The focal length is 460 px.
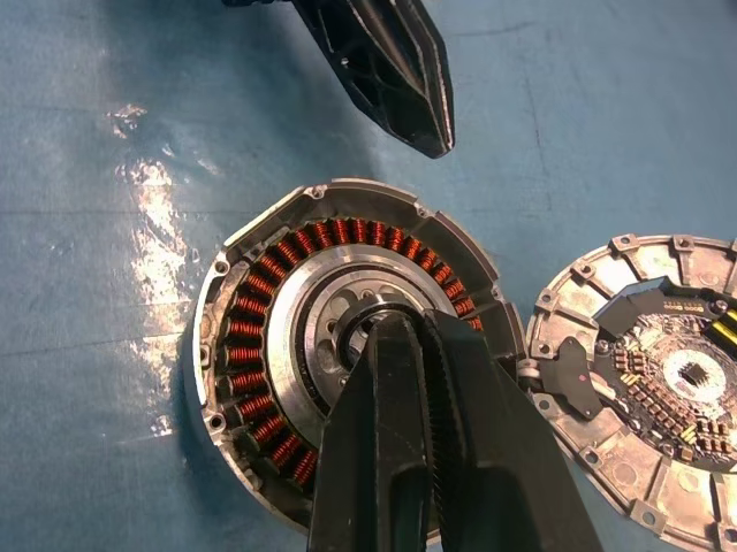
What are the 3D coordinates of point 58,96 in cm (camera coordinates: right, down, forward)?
(-9.1, -5.4, 13.4)

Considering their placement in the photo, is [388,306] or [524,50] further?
[524,50]

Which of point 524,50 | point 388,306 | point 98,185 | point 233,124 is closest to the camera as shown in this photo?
point 388,306

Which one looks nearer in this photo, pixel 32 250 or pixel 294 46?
pixel 32 250

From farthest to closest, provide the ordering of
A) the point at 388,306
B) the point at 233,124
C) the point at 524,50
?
the point at 524,50 → the point at 233,124 → the point at 388,306

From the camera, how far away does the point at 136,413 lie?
119 mm

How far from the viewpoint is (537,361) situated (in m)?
0.131

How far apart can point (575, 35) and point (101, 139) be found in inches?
10.78

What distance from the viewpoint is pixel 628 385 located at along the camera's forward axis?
126 mm

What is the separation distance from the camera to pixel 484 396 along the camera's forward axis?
6.9 centimetres

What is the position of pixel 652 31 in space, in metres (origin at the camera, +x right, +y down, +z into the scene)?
(0.210, -0.179, 0.326)

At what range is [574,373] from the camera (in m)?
0.128

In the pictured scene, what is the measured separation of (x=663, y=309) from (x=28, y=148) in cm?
19.0

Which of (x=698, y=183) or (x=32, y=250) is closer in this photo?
(x=32, y=250)

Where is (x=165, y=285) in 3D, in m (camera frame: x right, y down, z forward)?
(-0.058, 0.003, 0.132)

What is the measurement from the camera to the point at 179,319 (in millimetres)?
131

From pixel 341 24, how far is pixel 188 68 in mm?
61

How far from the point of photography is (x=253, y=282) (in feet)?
0.386

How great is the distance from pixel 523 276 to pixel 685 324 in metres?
0.068

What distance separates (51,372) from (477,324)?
0.117 metres

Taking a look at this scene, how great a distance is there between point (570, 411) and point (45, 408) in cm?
13.7

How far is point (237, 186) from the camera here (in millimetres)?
151

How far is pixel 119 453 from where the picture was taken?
0.375 feet
